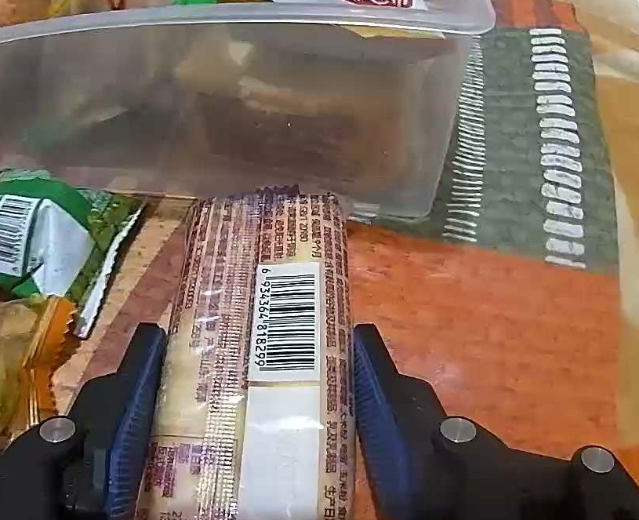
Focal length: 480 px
Q: Determine whether the surface at x=610, y=34 is located at a distance greater than 100 millimeters from the camera. Format: JSON
A: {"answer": true}
Q: Camera distance of the surface at x=172, y=20? I need it in millimeters. Format: JSON
A: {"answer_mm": 99}
Q: From where this photo was taken, how far away is the long barcoded biscuit pack at x=259, y=408? I need it in millimeters. Format: JSON
A: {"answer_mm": 95}
